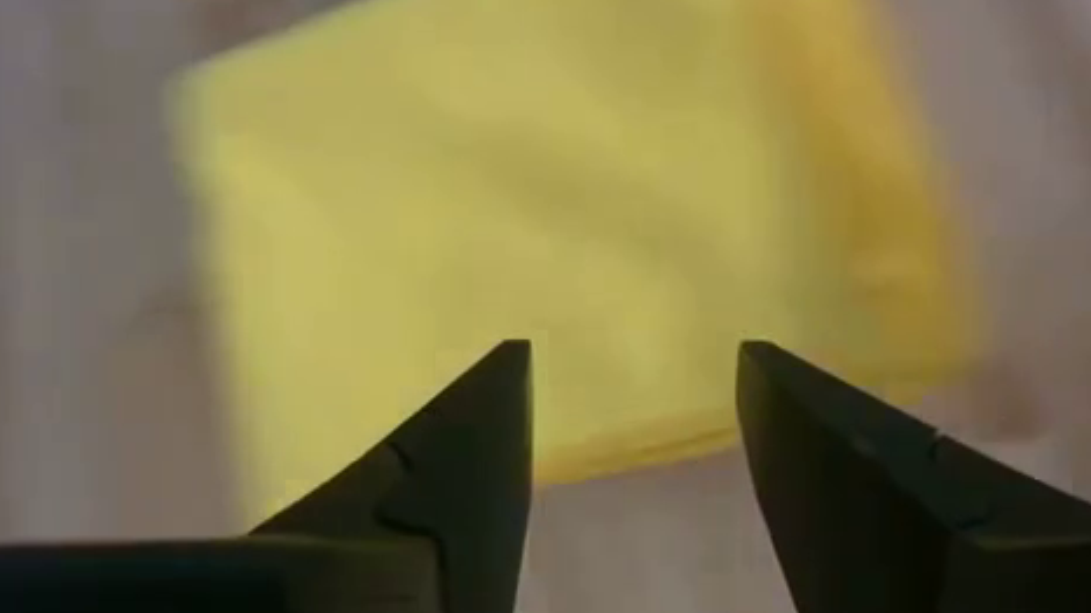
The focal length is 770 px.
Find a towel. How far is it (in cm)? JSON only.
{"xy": [565, 197], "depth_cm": 20.5}
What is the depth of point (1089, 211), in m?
0.184
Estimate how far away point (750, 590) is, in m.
0.189
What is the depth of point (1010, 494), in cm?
6.6
